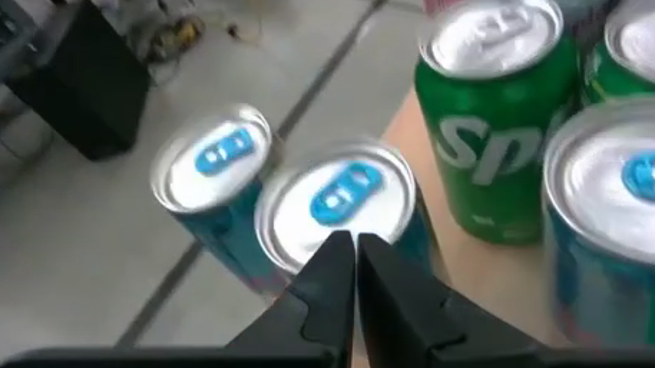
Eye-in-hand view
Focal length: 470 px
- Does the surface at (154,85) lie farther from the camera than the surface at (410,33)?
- Yes
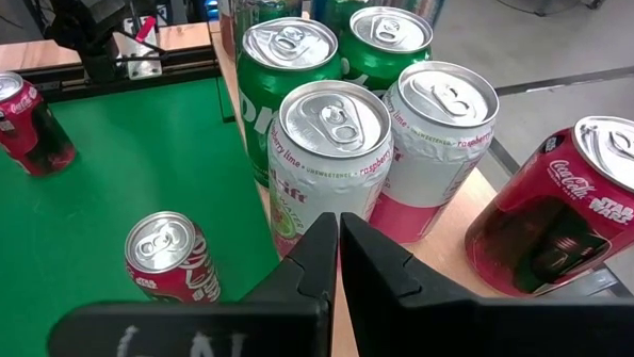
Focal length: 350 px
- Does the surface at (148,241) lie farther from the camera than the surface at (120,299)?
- No
